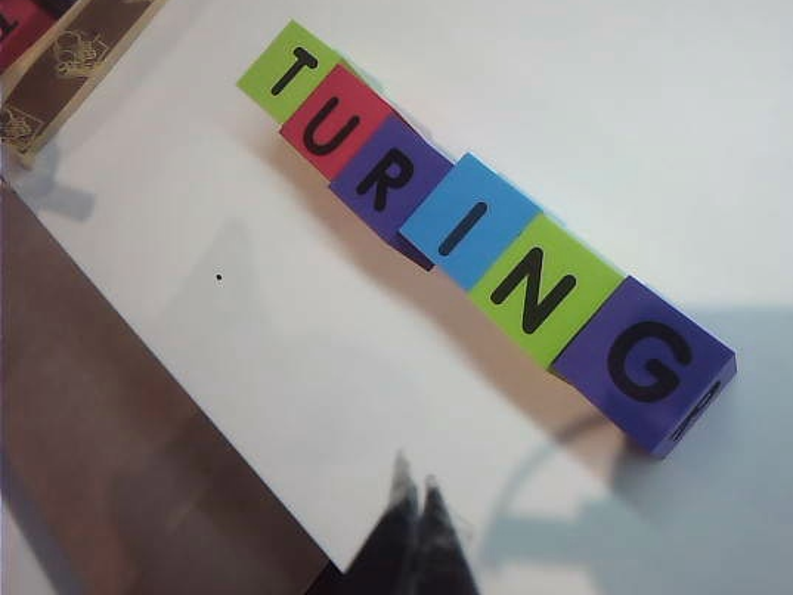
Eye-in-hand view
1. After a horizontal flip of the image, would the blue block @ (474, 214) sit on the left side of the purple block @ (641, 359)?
No.
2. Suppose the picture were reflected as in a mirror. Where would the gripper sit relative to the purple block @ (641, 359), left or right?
Right.
